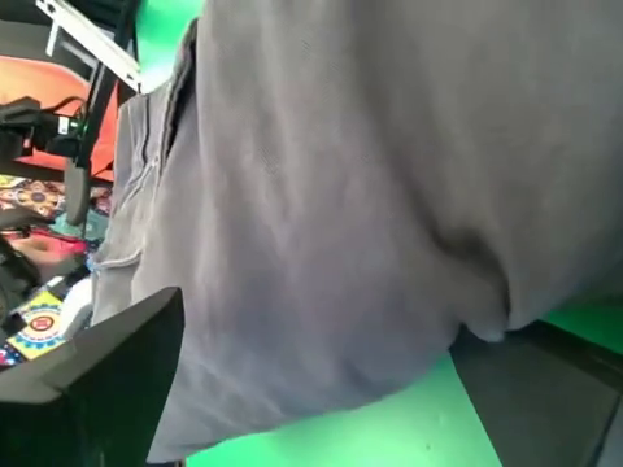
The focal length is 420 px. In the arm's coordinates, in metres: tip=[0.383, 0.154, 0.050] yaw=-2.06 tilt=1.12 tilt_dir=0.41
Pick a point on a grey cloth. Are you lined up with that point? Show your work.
Grey cloth: at (405, 162)
Spot straight below the gripper: (318, 304)
Offset right in the image ≈ 0.035 m
Offset up in the image ≈ 0.026 m
Image right, in the arm's axes = (cos(yaw), sin(yaw)) = (cos(-2.06), sin(-2.06)) = (-0.470, -0.883)
Image up, in the arm's axes = (-sin(yaw), cos(yaw)) = (0.883, -0.470)
Move = offset right * image right + offset up * image up = 0.035 * (-0.470, -0.883) + 0.026 * (0.883, -0.470) = (0.007, -0.043) m
Goal = tip + move = (0.383, 0.154) + (0.007, -0.043) = (0.390, 0.111) m
Length of the move = sqrt(0.007^2 + (-0.043)^2) = 0.044 m
Lined up (within 0.02 m)? 0.044 >= 0.02, so no
